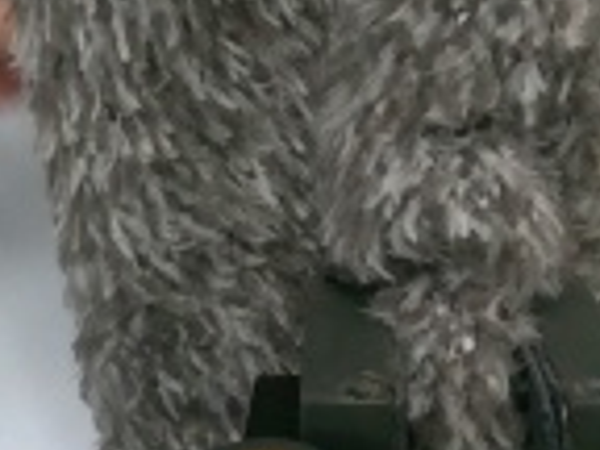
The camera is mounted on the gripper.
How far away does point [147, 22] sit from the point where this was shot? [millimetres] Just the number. 104
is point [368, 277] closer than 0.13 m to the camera Yes.
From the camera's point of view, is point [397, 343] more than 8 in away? No.
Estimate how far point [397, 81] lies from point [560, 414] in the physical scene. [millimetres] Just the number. 38
